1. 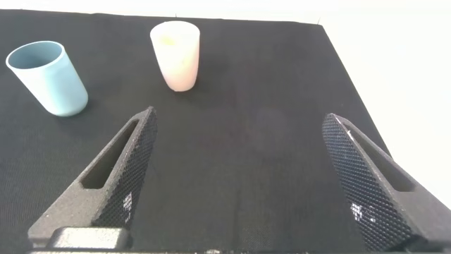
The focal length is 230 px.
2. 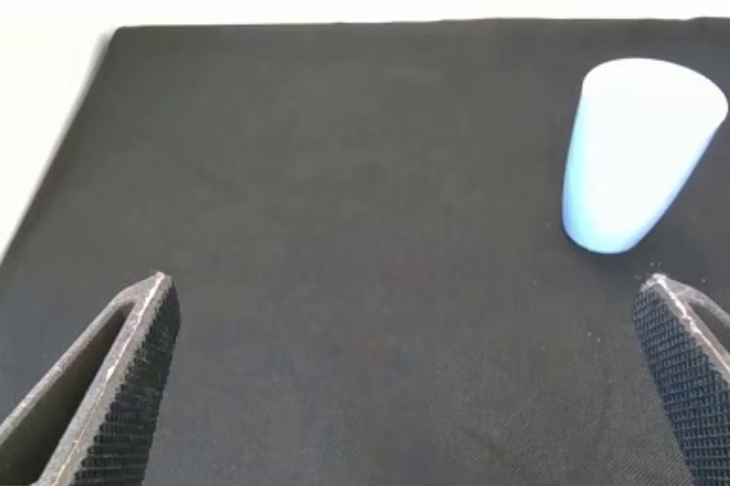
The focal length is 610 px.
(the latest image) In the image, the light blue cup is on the right.
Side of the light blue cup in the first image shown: left.
